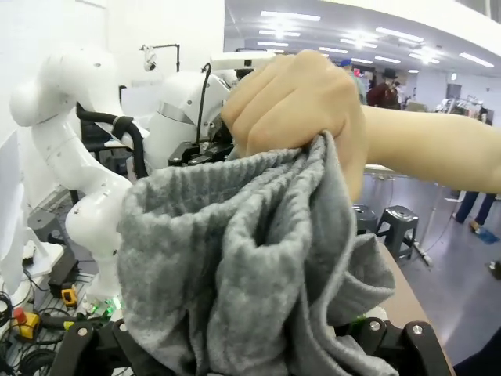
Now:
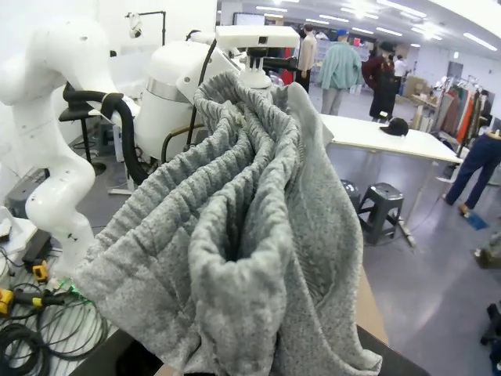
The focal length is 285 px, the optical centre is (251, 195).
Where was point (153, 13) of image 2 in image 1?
[166, 46]
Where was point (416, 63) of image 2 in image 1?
[416, 89]
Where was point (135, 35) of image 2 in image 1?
[149, 68]
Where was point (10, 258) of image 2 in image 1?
[35, 281]
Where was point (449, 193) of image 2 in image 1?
[459, 212]
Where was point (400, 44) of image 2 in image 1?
[399, 71]
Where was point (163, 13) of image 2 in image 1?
[177, 46]
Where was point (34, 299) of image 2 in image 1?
[65, 323]
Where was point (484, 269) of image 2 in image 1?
[499, 280]
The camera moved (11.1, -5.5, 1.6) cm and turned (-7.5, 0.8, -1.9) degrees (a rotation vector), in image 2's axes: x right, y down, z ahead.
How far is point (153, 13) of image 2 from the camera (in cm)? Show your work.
Match in image 1: (166, 46)
Lens distortion: too large to triangulate
Depth ≈ 192.8 cm
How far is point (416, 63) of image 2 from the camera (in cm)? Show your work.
Match in image 1: (416, 89)
Lens distortion: too large to triangulate
Depth ≈ 487.2 cm
